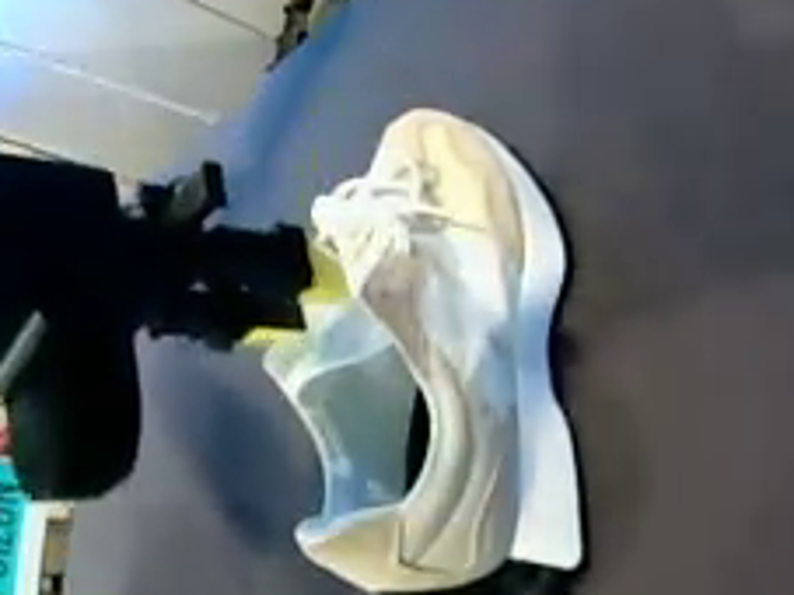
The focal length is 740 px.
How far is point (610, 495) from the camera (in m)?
0.329
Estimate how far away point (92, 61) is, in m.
2.269
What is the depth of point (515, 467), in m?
0.326
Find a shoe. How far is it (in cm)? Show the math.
Location: (442, 243)
Opposite edges: (264, 362), (546, 345)
Size in the image = √((546 - 264)² + (362 - 345)²) = 283 px
Real size ≈ 13.9 cm
Distance from the camera = focal length · real size / size in the image = 740 · 13.9 / 283 = 36.3 cm
